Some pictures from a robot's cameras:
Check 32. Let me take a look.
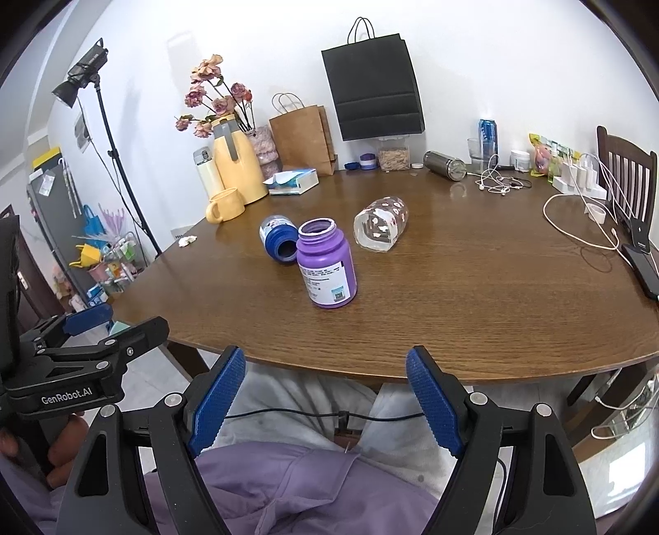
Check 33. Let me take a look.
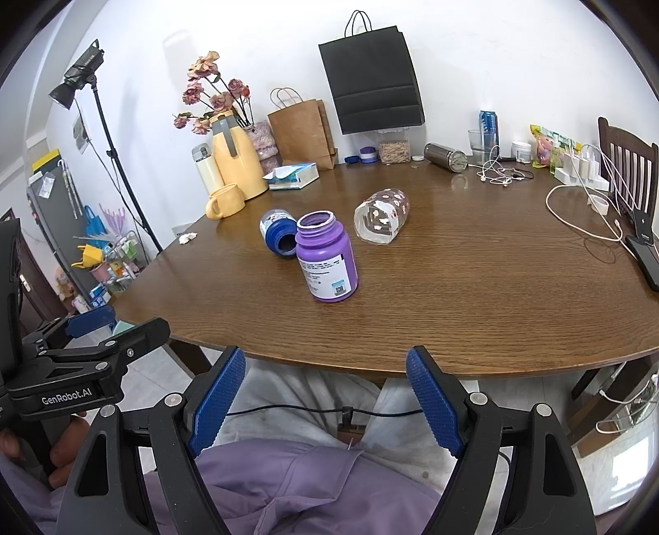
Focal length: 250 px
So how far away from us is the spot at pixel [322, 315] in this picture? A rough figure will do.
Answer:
Approx. 293 mm
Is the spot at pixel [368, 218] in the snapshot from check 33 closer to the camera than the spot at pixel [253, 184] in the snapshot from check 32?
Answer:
Yes
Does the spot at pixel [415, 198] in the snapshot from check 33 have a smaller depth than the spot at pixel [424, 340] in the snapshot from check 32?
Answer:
No
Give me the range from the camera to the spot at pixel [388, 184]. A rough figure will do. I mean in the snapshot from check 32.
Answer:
Approx. 646 mm
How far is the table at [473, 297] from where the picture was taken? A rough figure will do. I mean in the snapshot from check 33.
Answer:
Approx. 253 mm
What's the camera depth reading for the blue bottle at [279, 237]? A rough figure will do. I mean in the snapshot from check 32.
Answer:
Approx. 385 mm
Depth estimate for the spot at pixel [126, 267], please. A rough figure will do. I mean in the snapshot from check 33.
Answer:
Approx. 1511 mm
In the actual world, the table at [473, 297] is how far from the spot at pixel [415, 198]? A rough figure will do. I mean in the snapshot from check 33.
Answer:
Approx. 303 mm
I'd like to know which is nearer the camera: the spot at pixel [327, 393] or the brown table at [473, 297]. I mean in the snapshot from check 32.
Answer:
The brown table at [473, 297]
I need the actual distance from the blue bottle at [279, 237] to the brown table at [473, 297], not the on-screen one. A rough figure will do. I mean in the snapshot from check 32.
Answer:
Approx. 289 mm
